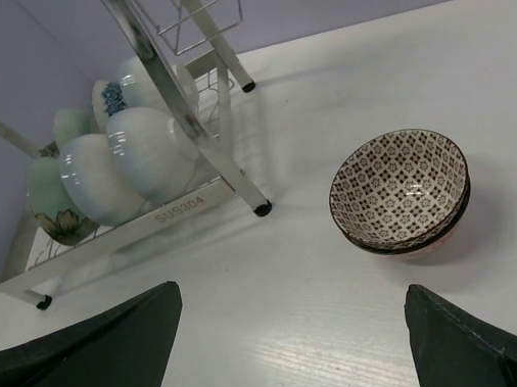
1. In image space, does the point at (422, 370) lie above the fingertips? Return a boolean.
false
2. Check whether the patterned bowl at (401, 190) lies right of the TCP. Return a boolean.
true
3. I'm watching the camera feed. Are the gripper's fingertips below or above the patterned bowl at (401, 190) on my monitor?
below
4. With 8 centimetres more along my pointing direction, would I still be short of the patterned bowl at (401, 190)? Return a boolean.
true
